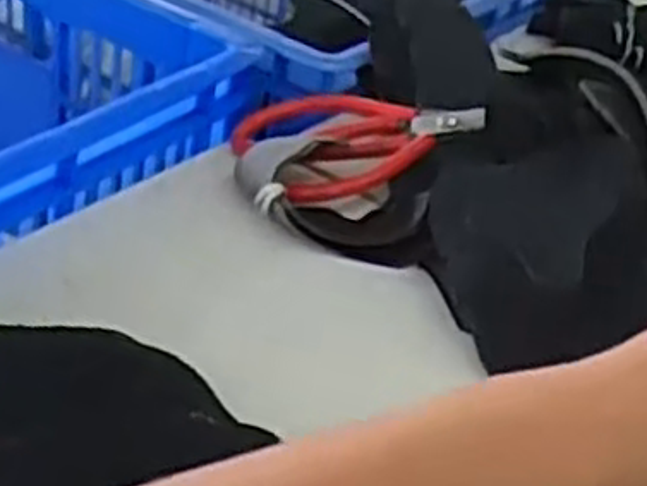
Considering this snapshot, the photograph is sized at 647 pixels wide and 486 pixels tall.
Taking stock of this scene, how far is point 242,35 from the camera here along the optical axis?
2.356ft

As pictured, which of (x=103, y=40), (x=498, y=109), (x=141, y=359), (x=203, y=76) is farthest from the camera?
(x=103, y=40)

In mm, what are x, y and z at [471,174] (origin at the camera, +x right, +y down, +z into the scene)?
(77, -36, 588)

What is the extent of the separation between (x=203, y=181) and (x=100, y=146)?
0.196 ft

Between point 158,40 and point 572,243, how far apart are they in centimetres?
33.2

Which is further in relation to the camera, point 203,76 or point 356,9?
point 356,9

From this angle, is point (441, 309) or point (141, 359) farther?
point (441, 309)

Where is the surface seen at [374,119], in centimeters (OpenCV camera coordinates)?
(3.0, -7.2, 66.0)

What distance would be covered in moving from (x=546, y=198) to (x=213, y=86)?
23.0cm

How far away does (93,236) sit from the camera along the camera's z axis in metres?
0.573

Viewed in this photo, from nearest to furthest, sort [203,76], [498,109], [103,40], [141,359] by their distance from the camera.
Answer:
[141,359] → [498,109] → [203,76] → [103,40]

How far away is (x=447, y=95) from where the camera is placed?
0.693 metres

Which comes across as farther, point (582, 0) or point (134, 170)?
point (582, 0)

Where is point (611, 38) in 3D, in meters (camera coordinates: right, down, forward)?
(0.211, -0.149, 0.821)

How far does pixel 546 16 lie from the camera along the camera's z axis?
0.853 metres

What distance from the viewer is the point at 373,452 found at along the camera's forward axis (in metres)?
0.237

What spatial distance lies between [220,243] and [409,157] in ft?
0.382

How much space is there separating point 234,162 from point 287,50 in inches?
4.63

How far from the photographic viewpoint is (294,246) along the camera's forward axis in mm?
578

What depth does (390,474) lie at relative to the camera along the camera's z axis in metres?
0.240

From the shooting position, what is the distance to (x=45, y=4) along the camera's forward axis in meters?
0.807

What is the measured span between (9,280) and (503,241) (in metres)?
0.232

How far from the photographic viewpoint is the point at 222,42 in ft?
2.346
